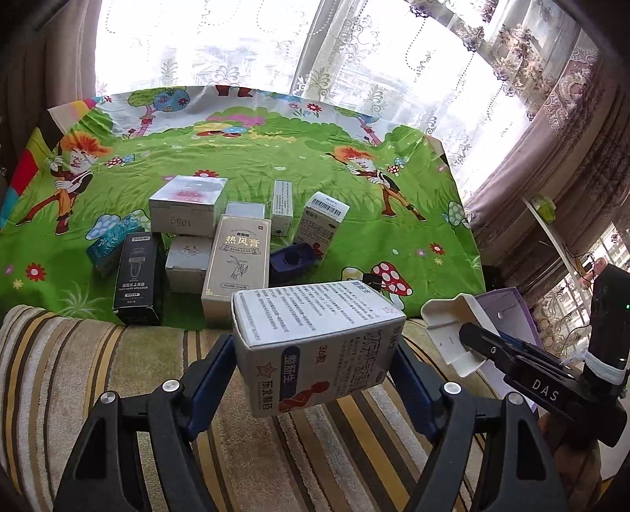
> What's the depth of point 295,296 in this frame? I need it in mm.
100 millimeters
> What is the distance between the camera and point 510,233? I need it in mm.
1129 millimeters
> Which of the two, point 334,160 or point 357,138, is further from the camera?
point 357,138
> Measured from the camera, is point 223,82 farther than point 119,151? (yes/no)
yes
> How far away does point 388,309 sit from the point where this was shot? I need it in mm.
95 millimeters
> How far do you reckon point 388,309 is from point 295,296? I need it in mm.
39 millimeters
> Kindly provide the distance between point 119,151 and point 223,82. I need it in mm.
354 millimeters
